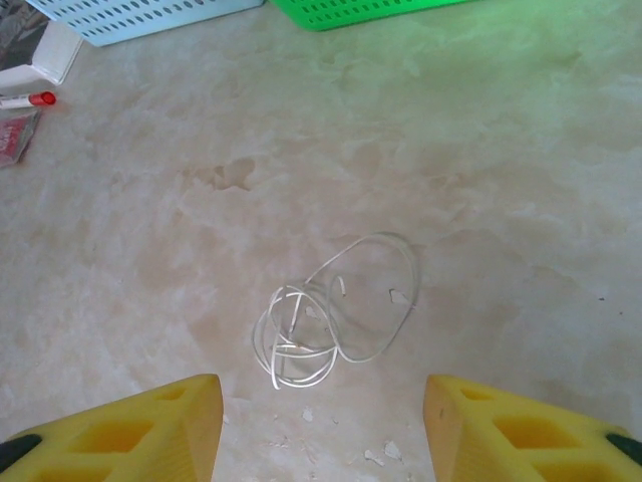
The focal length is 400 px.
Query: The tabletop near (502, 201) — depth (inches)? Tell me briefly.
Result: In this image, the depth of the tabletop near (502, 201) is roughly 7.8 inches.
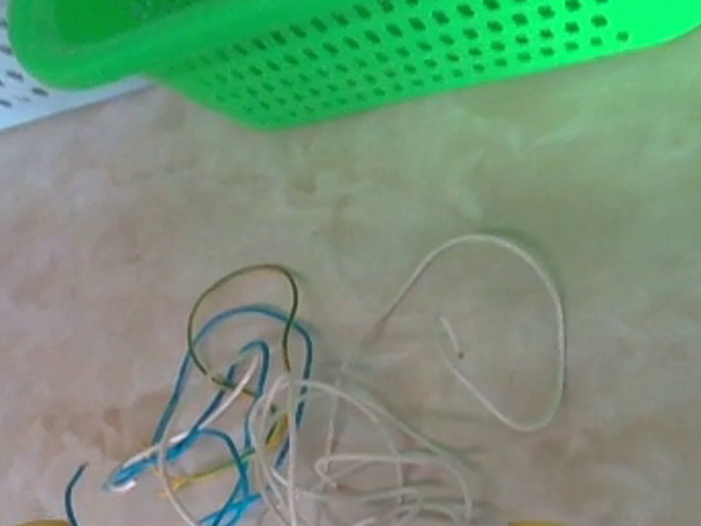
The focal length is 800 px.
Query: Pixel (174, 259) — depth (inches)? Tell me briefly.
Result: In this image, the depth of pixel (174, 259) is roughly 12.8 inches.
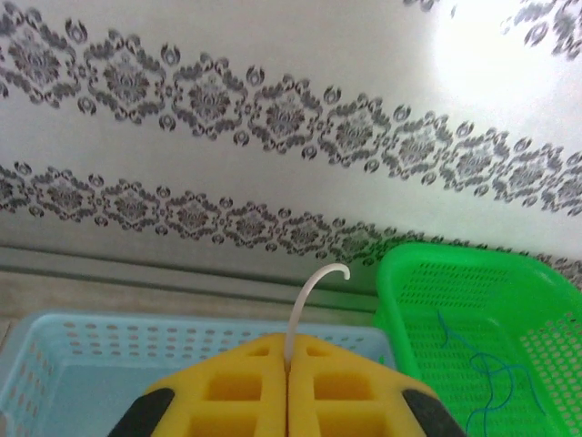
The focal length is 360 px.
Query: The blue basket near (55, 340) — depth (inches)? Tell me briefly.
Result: In this image, the depth of the blue basket near (55, 340) is roughly 10.5 inches.
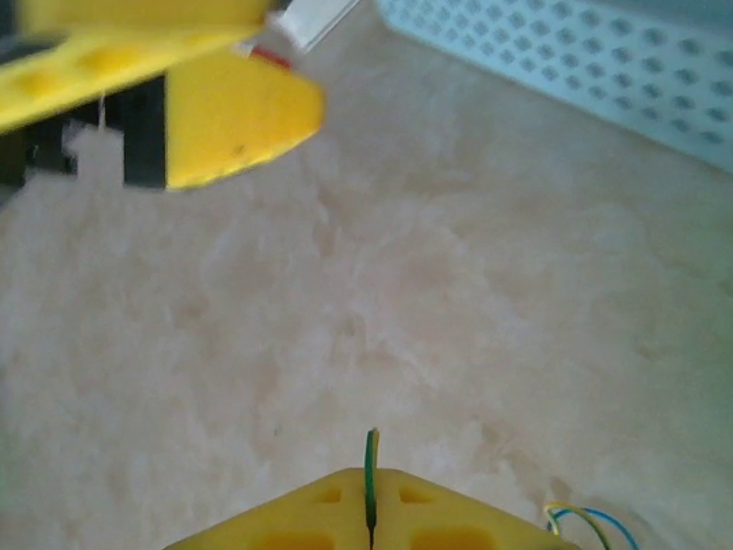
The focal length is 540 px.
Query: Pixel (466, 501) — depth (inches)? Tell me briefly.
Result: In this image, the depth of pixel (466, 501) is roughly 3.0 inches.
